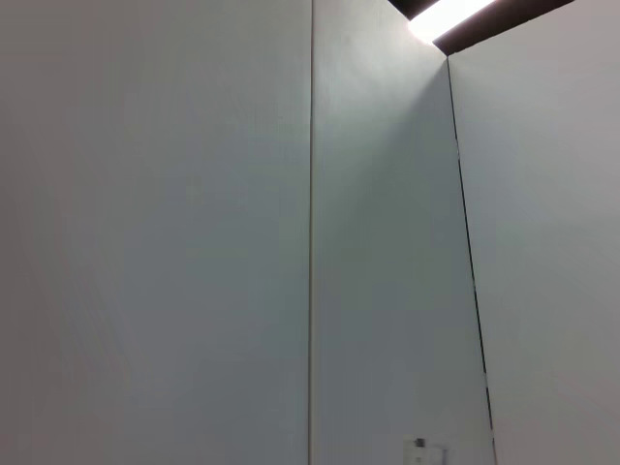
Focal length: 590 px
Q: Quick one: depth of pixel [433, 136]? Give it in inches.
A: 40.9
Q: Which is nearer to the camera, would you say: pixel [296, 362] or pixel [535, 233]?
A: pixel [296, 362]
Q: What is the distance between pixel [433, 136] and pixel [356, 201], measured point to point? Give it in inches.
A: 12.0
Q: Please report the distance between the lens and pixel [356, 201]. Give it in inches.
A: 31.9
